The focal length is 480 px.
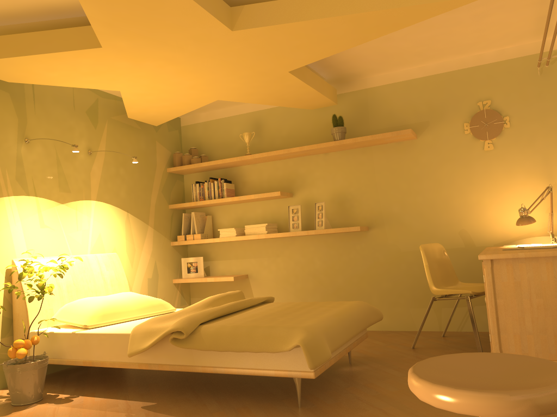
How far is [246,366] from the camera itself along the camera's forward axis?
8.54 ft

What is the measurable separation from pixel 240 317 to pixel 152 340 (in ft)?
1.77

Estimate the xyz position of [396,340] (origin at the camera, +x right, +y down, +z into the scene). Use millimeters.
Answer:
(978, 1099, 4004)

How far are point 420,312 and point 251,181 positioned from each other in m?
2.14

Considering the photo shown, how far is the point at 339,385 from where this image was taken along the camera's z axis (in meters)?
2.87

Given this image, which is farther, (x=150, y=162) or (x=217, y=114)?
(x=217, y=114)

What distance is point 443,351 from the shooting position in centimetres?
352

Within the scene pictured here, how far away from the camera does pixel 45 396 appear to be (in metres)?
3.07

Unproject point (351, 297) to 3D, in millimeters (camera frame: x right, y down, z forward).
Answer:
(695, 856, 4616)

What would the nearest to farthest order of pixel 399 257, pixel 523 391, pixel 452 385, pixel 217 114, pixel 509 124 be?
pixel 523 391, pixel 452 385, pixel 509 124, pixel 399 257, pixel 217 114

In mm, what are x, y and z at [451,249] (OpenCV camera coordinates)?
(1525, 362, 4247)

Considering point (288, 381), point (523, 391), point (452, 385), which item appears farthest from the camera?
point (288, 381)

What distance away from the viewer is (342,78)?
15.1 ft

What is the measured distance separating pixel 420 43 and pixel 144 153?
2.82 metres

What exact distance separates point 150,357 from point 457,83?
3388 mm

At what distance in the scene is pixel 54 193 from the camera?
3.88m

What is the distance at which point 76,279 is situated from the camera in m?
3.83

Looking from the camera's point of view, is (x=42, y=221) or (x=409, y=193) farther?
(x=409, y=193)

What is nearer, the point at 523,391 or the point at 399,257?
the point at 523,391

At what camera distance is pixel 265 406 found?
102 inches

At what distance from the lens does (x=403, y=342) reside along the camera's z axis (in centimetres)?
390

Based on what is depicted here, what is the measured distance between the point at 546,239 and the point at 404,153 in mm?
1379

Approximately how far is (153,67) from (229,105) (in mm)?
1865
